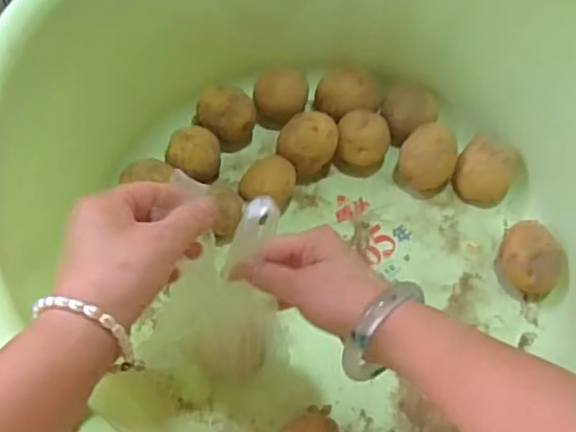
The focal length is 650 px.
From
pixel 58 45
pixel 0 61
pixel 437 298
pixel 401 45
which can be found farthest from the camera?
pixel 401 45

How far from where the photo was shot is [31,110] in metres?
0.503

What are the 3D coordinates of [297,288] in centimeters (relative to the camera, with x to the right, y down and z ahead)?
(0.6, 4.7, 41.7)

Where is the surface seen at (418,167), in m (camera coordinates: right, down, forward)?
(0.134, -0.050, 0.666)

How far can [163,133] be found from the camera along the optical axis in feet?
2.241

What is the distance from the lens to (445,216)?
2.251 feet

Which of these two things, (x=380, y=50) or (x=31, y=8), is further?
(x=380, y=50)

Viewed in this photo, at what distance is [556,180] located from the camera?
2.197 feet

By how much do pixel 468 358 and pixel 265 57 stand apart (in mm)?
459

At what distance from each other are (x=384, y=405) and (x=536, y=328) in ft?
0.550

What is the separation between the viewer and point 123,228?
0.348 m

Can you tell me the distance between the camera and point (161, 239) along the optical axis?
0.347 metres

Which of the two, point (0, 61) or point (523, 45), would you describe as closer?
point (0, 61)

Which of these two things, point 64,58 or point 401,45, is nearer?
point 64,58

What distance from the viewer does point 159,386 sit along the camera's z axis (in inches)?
22.21

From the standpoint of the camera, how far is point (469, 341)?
0.354m

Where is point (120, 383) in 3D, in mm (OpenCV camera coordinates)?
(-141, 142, 541)

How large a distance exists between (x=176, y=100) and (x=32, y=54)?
207 millimetres

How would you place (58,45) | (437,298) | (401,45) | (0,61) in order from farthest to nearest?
(401,45) → (437,298) → (58,45) → (0,61)

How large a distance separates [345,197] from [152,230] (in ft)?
1.183

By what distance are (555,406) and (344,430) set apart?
11.12 inches

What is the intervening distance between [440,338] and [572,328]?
1.003 ft

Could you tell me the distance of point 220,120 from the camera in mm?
678
